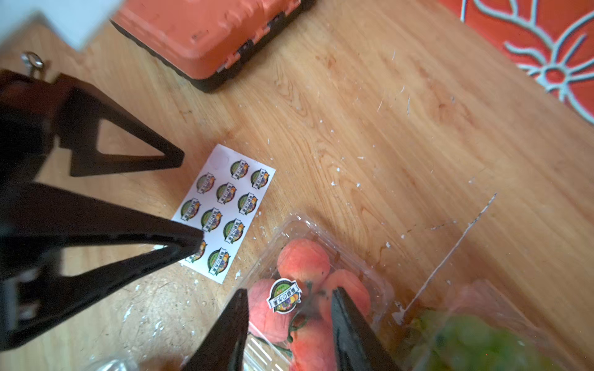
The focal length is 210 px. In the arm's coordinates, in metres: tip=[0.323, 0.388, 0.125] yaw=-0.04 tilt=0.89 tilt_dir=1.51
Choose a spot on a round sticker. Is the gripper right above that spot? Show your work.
Round sticker: pixel (285, 295)
Where the gripper would land: (289, 292)
Gap right in the image: about -0.003 m
Gap up in the image: about -0.001 m
Image right, in the arm's axes = (cos(yaw), sin(yaw)) = (cos(-0.04), sin(-0.04)) = (0.999, -0.040)
Image up, in the arm's axes = (-sin(yaw), cos(yaw)) = (0.040, 0.999)
Move = gap right * image right + gap up * image up = -0.003 * (0.999, -0.040) + (-0.001) * (0.040, 0.999) = (-0.003, -0.001) m
Goal = tip + move = (0.323, 0.388) + (-0.003, -0.001) = (0.320, 0.387) m
Distance to move = sqrt((-0.003)^2 + (-0.001)^2) = 0.003 m
Lined up (within 0.02 m)? 0.003 < 0.02, so yes
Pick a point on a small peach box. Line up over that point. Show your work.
Small peach box: pixel (308, 266)
Where the gripper would land: (289, 292)
Gap right in the image: about 0.016 m
Gap up in the image: about 0.018 m
Image right, in the arm's axes = (cos(yaw), sin(yaw)) = (cos(-0.04), sin(-0.04)) = (0.999, -0.040)
Image up, in the arm's axes = (-sin(yaw), cos(yaw)) = (0.040, 0.999)
Move = gap right * image right + gap up * image up = 0.016 * (0.999, -0.040) + 0.018 * (0.040, 0.999) = (0.017, 0.017) m
Goal = tip + move = (0.323, 0.388) + (0.017, 0.017) = (0.340, 0.405) m
Distance to move = sqrt(0.017^2 + 0.017^2) = 0.024 m
Already lined up (within 0.02 m)? 0.024 >= 0.02, so no
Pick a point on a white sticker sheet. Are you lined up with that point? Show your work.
White sticker sheet: pixel (225, 209)
Where the gripper would land: (289, 292)
Gap right in the image: about -0.067 m
Gap up in the image: about 0.072 m
Image right, in the arm's axes = (cos(yaw), sin(yaw)) = (cos(-0.04), sin(-0.04)) = (0.999, -0.040)
Image up, in the arm's axes = (-sin(yaw), cos(yaw)) = (0.040, 0.999)
Move = gap right * image right + gap up * image up = -0.067 * (0.999, -0.040) + 0.072 * (0.040, 0.999) = (-0.064, 0.075) m
Goal = tip + move = (0.323, 0.388) + (-0.064, 0.075) = (0.259, 0.463) m
Distance to move = sqrt((-0.064)^2 + 0.075^2) = 0.099 m
Lined up (within 0.02 m)? 0.099 >= 0.02, so no
